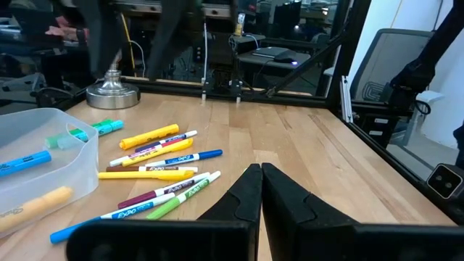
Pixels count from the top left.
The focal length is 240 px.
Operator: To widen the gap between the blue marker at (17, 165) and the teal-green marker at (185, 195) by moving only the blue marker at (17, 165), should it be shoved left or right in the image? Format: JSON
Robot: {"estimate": "left"}
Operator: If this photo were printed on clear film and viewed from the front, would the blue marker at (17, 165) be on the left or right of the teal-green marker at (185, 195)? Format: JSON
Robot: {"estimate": "left"}
